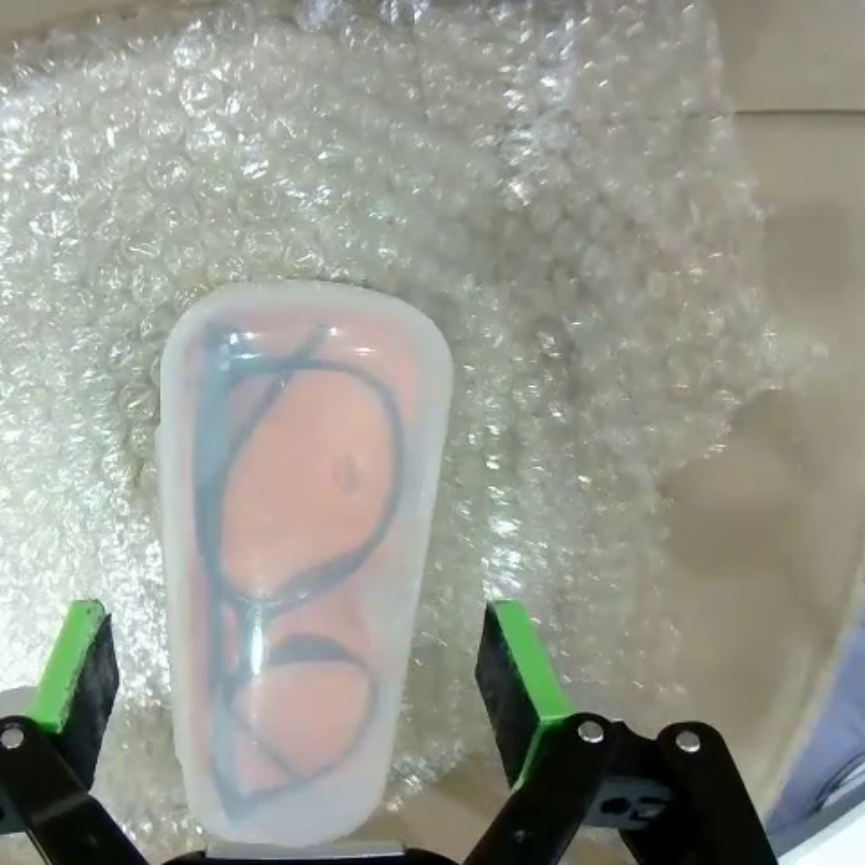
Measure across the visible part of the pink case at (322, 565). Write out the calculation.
Real span ~ 6.1 cm
Endpoints: (165, 555), (422, 572)
Span in the image = sqrt((422 - 165)**2 + (572 - 555)**2) = 258 px
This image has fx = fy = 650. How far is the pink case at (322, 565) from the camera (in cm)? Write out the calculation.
Depth = focal length * real span / span in the image = 650 * 6.1 / 258 = 15.4 cm
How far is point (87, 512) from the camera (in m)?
0.15
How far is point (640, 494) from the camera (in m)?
0.13
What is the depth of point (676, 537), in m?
0.12
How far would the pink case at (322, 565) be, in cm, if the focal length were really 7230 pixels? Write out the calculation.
Depth = focal length * real span / span in the image = 7230 * 6.1 / 258 = 170.9 cm
